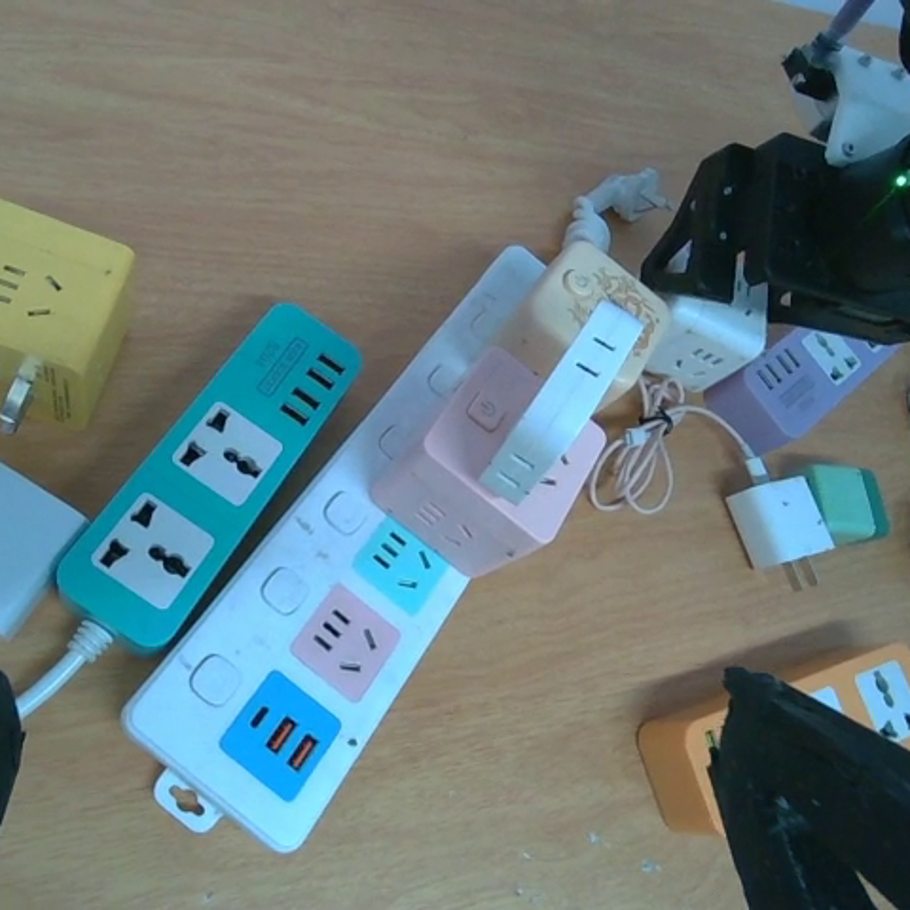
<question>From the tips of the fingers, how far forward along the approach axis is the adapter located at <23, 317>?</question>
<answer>About 7.2 inches, forward only.</answer>
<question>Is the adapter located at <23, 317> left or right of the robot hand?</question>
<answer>The answer is left.</answer>
